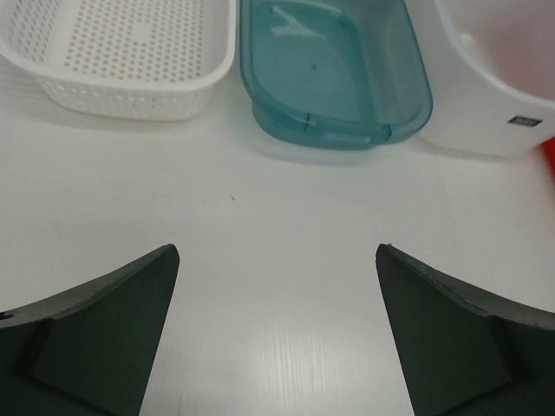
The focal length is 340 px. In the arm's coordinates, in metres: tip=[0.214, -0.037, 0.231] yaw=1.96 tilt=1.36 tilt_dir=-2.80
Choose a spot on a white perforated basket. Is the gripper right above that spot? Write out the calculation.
White perforated basket: at (143, 60)
Spot straight below the gripper: (217, 333)
Offset right in the picture ≈ -0.124 m
Offset up in the picture ≈ 0.348 m
Picture right, in the arm's axes = (cos(yaw), sin(yaw)) = (cos(1.96), sin(1.96)) = (-0.379, 0.925)
Picture up, in the arm's axes = (-sin(yaw), cos(yaw)) = (-0.925, -0.379)
Move = offset right × picture right + offset up × picture up = -0.124 × (-0.379, 0.925) + 0.348 × (-0.925, -0.379) = (-0.275, -0.247) m
Target = tip + move = (0.214, -0.037) + (-0.275, -0.247) = (-0.061, -0.284) m
Distance to move = √((-0.275)² + (-0.247)²) = 0.370 m
Lined up (within 0.02 m)? 0.370 ≥ 0.02, so no
